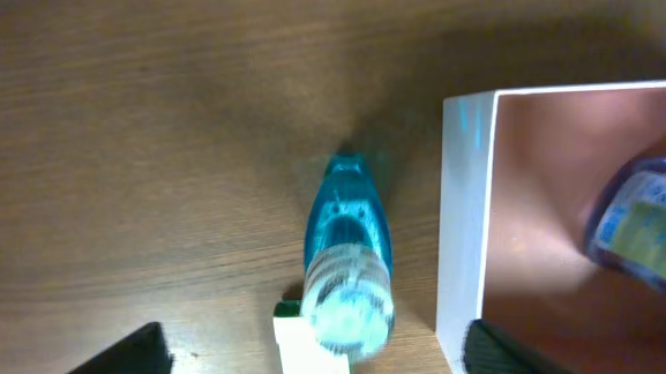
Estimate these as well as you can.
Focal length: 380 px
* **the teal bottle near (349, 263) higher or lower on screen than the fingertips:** higher
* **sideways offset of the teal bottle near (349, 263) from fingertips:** right 1.0 centimeters
